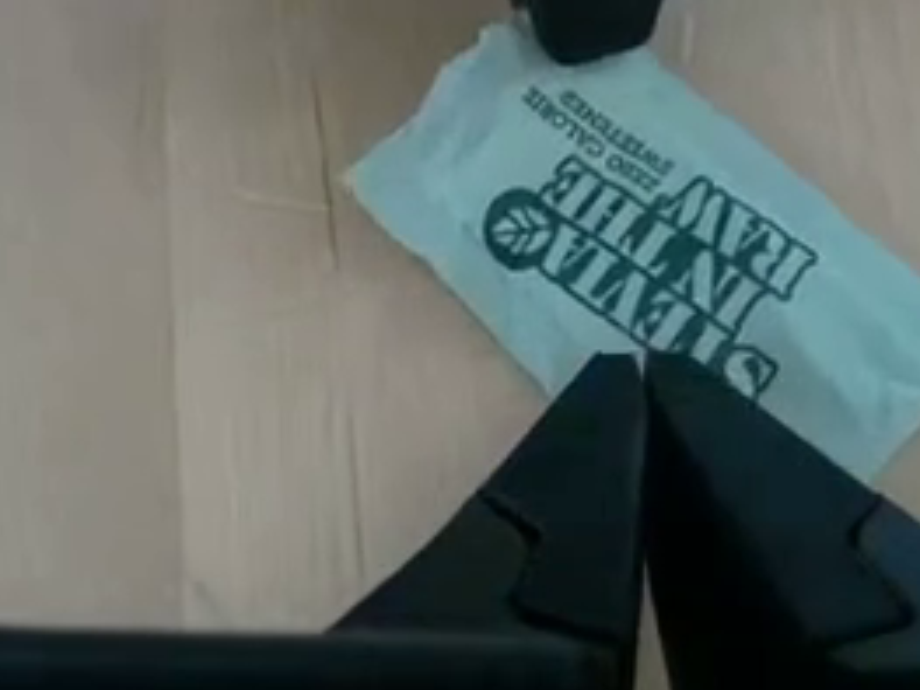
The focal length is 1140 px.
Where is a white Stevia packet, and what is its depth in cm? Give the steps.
Pixel: (617, 229)
Edge pixels: (435, 83), (886, 461)
Span in pixels = √((886 − 435)² + (461 − 83)²) = 588 px
Real span ≈ 6.5 cm
Depth = focal length × real span ÷ span in pixels = 1140 × 6.5 ÷ 588 = 12.6 cm
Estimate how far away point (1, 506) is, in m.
0.119
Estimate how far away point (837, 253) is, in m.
0.122
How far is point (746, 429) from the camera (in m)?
0.086
